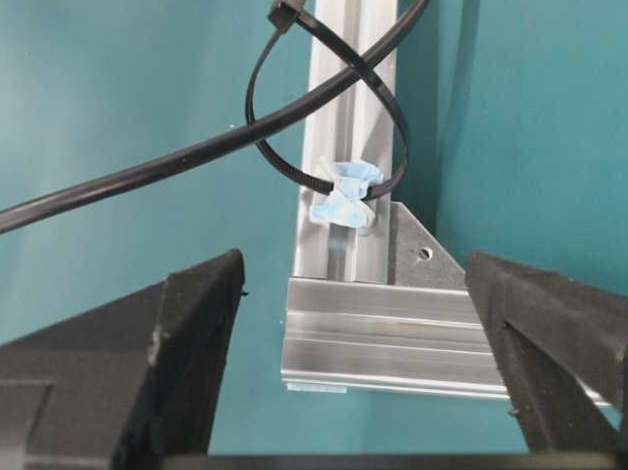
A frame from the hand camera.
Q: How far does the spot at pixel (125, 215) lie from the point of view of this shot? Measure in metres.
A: 0.241 m
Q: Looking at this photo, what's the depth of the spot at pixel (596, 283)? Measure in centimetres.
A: 23.7 cm
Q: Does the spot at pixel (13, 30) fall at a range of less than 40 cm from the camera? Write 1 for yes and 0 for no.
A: 1
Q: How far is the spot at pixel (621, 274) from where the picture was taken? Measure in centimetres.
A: 23.8 cm
